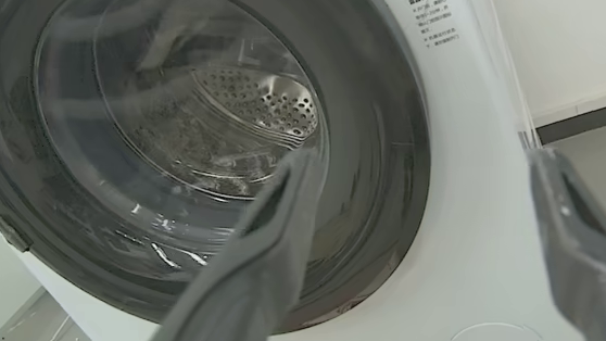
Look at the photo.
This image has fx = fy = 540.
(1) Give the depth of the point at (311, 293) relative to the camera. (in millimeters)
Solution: 580
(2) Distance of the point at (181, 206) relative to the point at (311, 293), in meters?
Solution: 0.199
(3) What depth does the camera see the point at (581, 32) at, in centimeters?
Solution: 94.5
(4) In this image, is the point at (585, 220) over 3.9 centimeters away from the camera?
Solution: yes
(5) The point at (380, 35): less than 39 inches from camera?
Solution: yes
